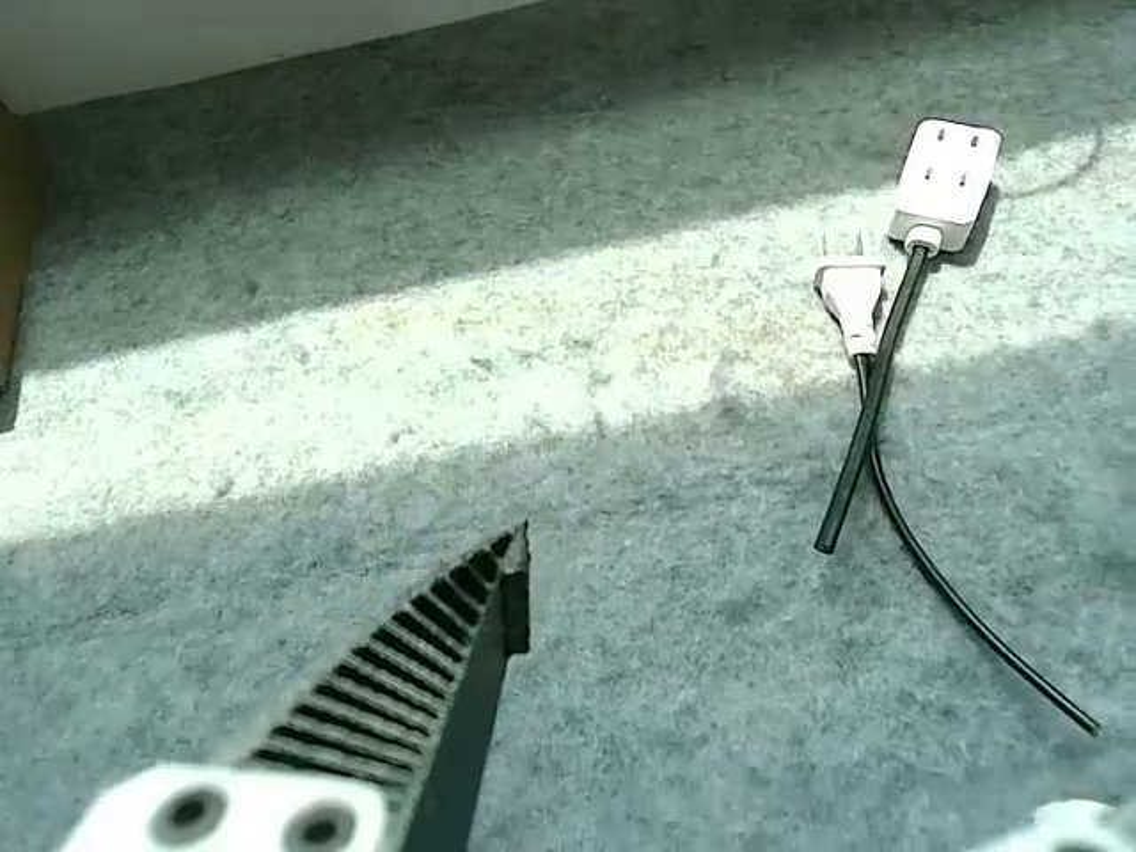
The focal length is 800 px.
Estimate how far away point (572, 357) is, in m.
0.29
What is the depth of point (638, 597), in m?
0.24
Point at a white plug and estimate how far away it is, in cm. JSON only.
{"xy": [948, 167], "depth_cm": 29.1}
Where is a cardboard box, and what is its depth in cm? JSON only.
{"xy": [22, 151], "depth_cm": 36.2}
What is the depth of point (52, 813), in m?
0.22
